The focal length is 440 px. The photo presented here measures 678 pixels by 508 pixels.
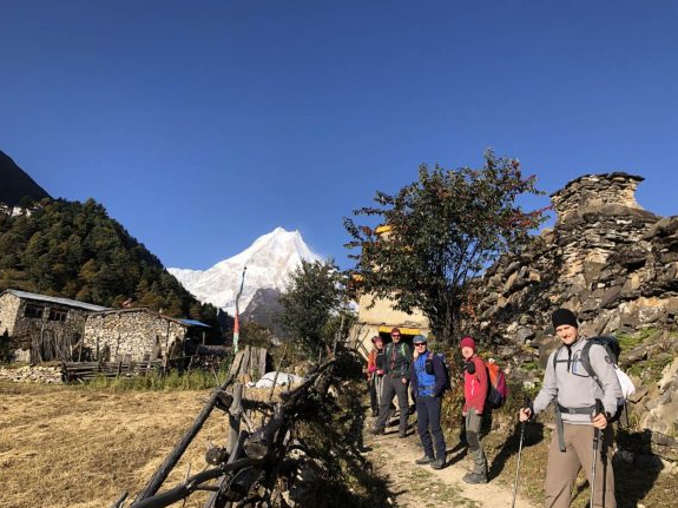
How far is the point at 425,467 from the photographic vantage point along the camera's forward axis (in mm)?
6546

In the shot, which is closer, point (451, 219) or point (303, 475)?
point (303, 475)

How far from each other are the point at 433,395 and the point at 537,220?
224 inches

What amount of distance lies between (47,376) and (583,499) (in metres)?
22.8

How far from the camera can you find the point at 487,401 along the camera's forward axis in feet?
19.7

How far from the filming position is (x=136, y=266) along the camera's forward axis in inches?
2815

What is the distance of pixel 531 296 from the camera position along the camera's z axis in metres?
11.8

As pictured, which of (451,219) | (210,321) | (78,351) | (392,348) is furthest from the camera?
(210,321)

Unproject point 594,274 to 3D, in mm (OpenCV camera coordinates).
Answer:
(6039, 476, 10303)

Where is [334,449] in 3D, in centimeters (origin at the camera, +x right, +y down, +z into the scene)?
(-7, 317, 705)

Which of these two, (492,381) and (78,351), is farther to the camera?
(78,351)

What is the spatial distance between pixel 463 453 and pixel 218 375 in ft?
55.2

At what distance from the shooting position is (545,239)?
12022mm

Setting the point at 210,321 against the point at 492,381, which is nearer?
the point at 492,381

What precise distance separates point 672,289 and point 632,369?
2.27 metres

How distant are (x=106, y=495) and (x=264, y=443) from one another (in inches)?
154

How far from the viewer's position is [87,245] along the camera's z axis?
71.8 metres

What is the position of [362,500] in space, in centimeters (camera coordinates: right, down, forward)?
(29, 305, 538)

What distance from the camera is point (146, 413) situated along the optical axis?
42.6ft

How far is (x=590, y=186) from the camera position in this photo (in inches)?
468

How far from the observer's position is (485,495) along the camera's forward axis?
17.7 ft

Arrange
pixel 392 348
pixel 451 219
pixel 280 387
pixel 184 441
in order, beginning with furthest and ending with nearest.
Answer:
pixel 280 387 > pixel 451 219 > pixel 392 348 > pixel 184 441

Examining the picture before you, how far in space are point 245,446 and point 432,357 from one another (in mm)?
3489
